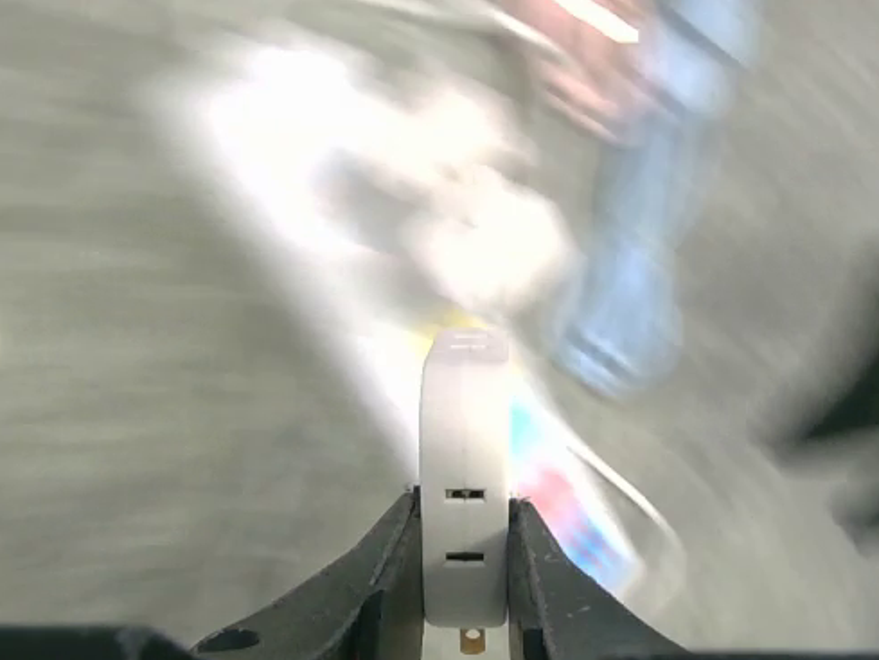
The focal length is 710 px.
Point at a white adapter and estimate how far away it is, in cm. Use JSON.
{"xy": [462, 461], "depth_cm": 12.4}
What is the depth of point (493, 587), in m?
0.095
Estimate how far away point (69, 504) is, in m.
0.252
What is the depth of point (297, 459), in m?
0.305
